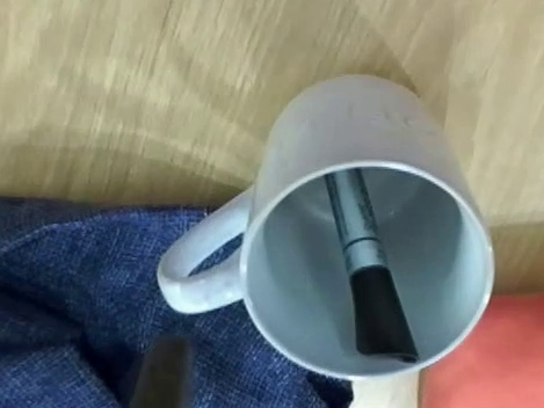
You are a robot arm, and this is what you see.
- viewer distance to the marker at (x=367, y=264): 35 centimeters
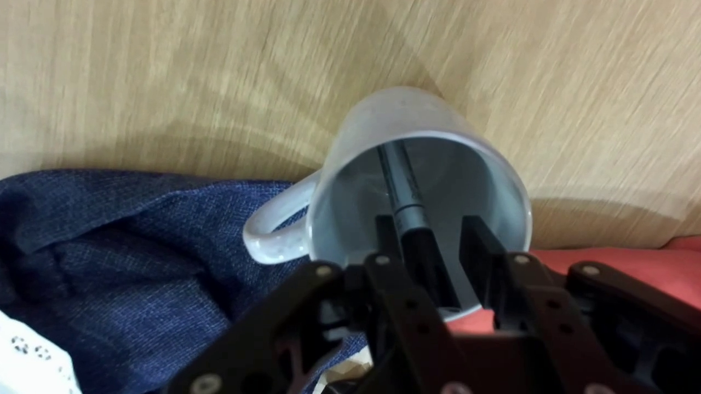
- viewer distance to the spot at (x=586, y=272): 12 centimeters
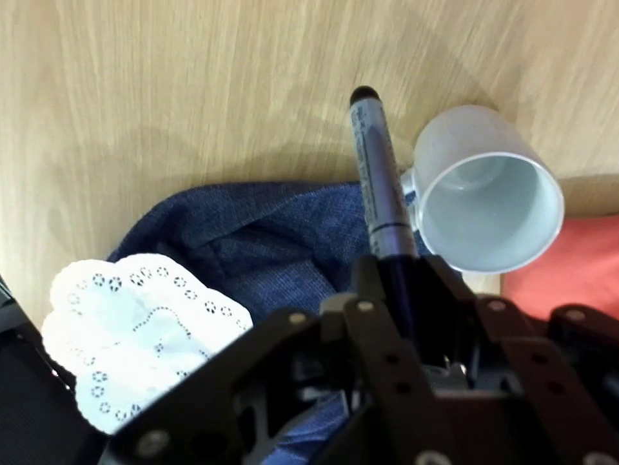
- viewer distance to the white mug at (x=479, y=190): 40 centimeters
